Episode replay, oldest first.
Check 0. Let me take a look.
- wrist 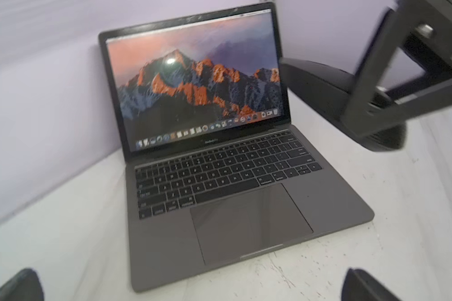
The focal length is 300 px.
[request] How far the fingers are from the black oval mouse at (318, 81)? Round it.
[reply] 15 cm
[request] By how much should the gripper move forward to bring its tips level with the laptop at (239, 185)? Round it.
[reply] 29 cm
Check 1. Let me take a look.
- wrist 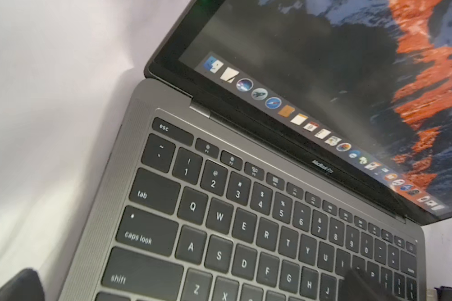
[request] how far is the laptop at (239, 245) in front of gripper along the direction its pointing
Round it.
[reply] 7 cm
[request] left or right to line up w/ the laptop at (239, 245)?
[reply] right
